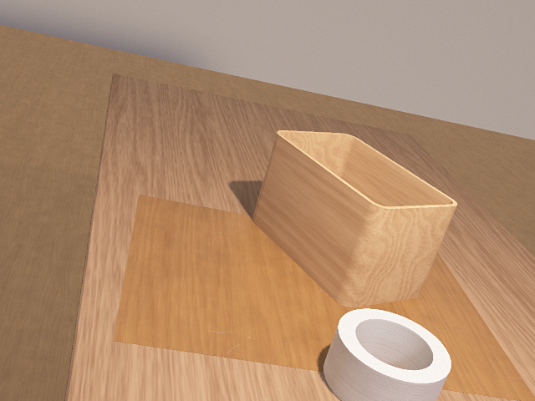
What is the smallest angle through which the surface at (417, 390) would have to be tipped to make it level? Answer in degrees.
about 90 deg
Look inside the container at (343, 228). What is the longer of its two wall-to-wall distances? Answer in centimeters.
about 21cm
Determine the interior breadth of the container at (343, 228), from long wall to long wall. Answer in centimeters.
about 13cm
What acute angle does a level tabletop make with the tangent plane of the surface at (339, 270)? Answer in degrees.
about 90 deg
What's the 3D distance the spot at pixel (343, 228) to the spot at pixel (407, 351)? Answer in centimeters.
about 16cm
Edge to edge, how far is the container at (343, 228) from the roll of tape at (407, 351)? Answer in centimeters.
about 7cm
